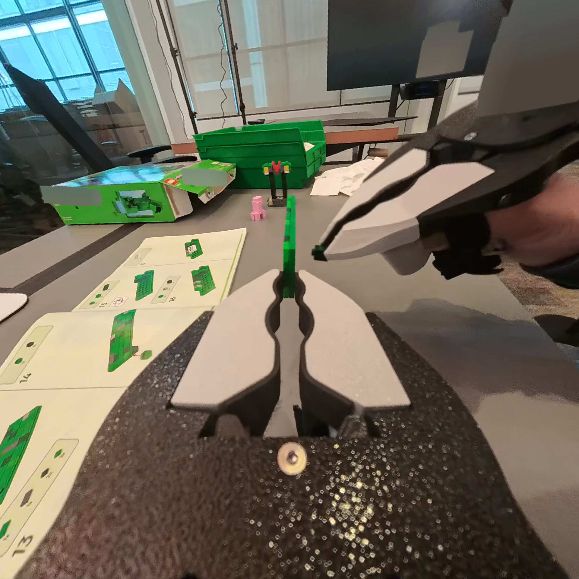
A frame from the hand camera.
The distance from the camera to the grey table at (x=391, y=292) comes out to 262 mm.
From the camera's viewpoint, the closer of the flat green plate at (x=289, y=248) and pixel (x=27, y=346) is the flat green plate at (x=289, y=248).
Pixel (x=10, y=132) has a depth from the camera of 2709 mm.
Pixel (x=355, y=196) appears at a camera distance of 166 mm.
Pixel (x=290, y=281) lies at roughly 134 mm from the camera.
The camera sees pixel (x=76, y=439) at a depth of 163 mm.
